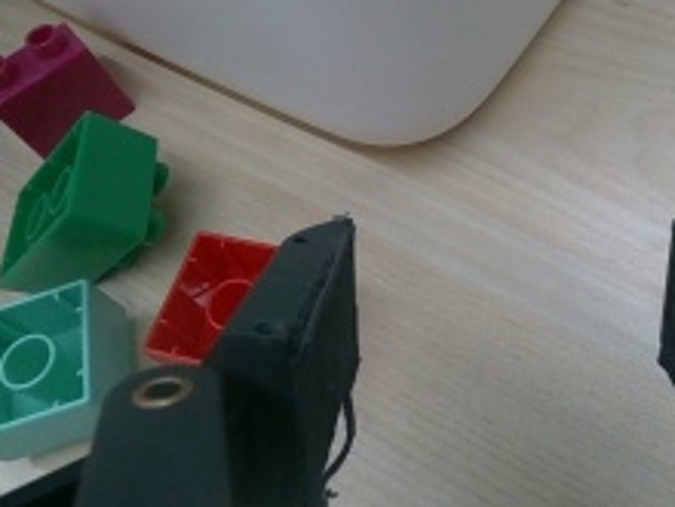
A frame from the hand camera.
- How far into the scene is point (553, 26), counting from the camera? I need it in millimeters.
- 204mm from the camera.
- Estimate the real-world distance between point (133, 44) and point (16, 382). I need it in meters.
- They're about 0.117m apart.
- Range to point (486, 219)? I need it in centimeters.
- It's roughly 17.8cm from the lens.
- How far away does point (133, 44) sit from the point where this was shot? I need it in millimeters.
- That's 230mm.
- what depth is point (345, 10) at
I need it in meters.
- It's about 0.142m away.
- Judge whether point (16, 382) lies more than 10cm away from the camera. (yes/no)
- yes
